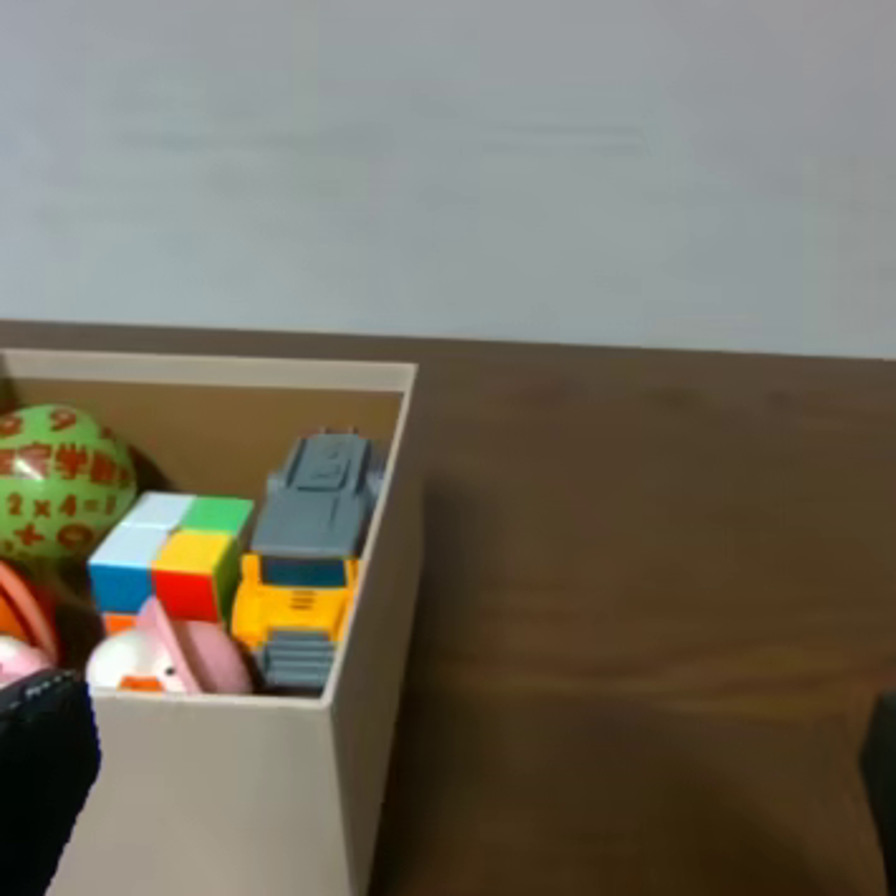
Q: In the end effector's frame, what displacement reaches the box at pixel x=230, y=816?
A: Left: 5.9 centimeters, down: 9.4 centimeters, forward: 7.1 centimeters.
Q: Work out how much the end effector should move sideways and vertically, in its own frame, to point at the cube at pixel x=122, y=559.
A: Left: 13.1 centimeters, down: 9.3 centimeters.
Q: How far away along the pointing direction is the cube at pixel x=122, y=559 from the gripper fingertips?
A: 18.6 centimeters.
